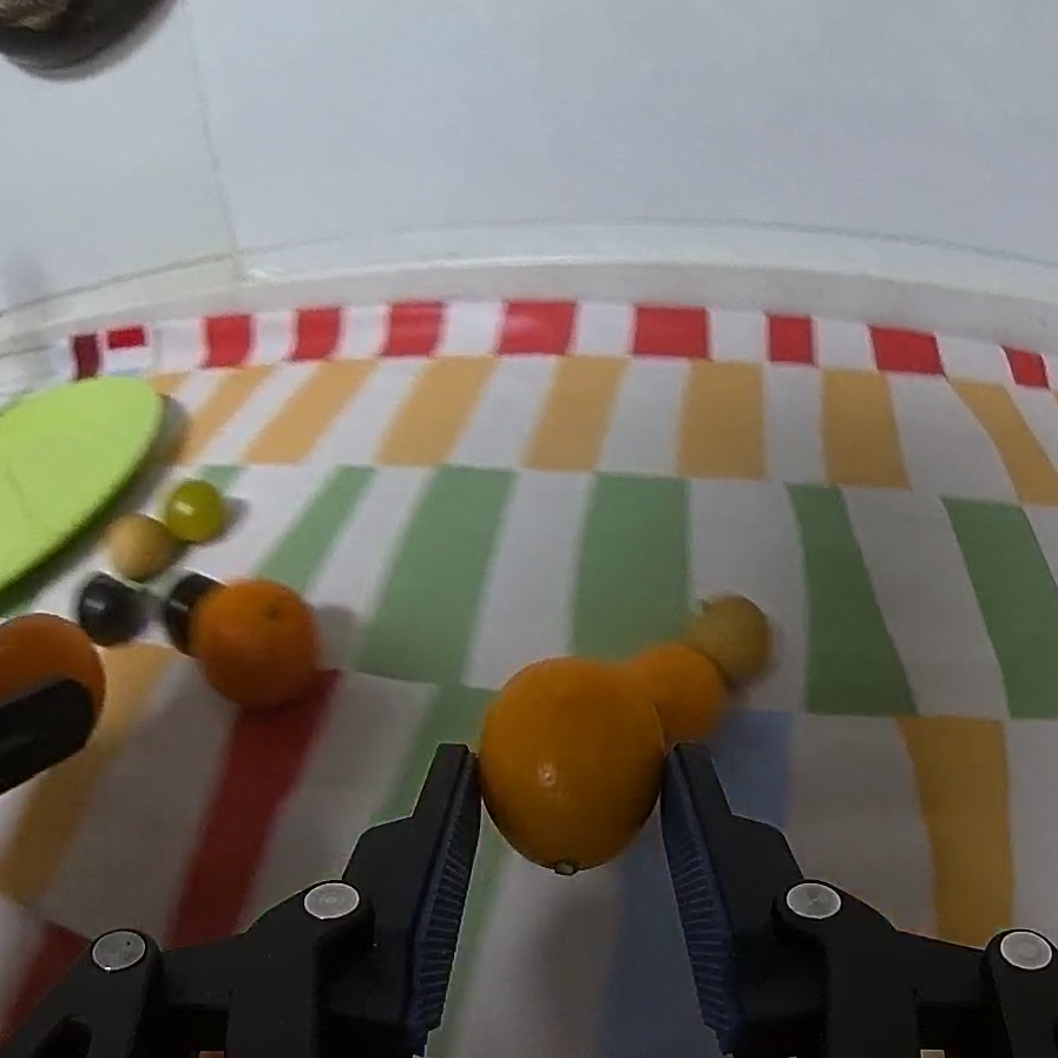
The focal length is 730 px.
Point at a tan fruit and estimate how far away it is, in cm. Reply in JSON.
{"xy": [733, 632], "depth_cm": 20.2}
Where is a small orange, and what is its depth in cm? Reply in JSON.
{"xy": [569, 738], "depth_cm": 10.8}
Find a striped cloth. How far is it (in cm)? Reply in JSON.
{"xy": [1040, 696], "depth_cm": 19.8}
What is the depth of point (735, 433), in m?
0.316
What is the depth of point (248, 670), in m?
0.196
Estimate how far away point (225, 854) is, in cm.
17.6
